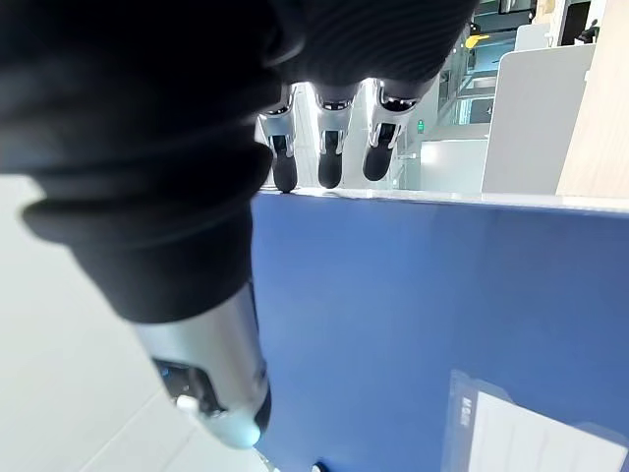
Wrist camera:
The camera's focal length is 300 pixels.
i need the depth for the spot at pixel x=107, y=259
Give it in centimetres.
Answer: 6.1 cm
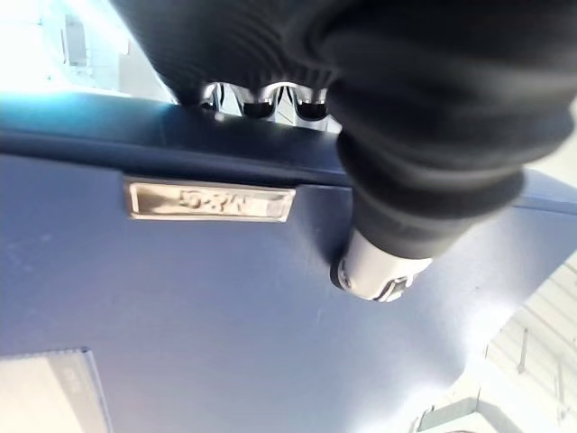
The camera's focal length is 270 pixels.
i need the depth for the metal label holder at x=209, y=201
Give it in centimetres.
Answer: 8.0 cm
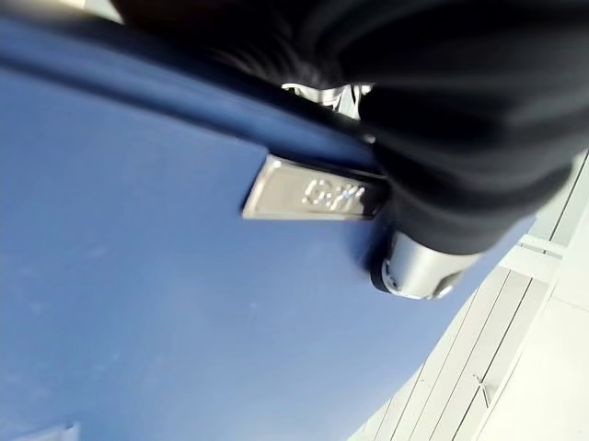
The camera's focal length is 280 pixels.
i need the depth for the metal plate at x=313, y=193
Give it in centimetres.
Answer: 7.2 cm
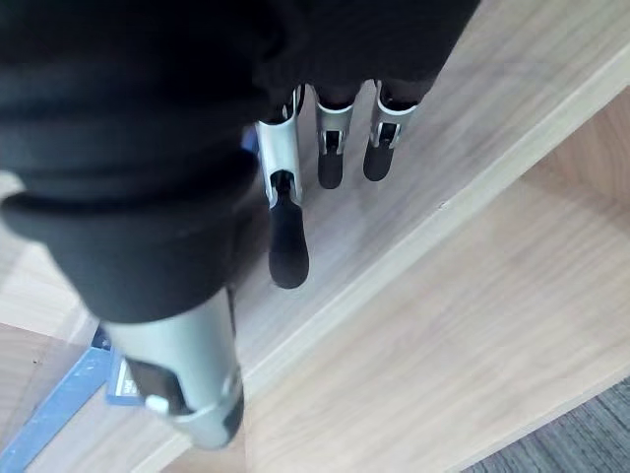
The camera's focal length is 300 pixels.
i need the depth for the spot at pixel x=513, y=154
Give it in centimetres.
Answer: 10.7 cm
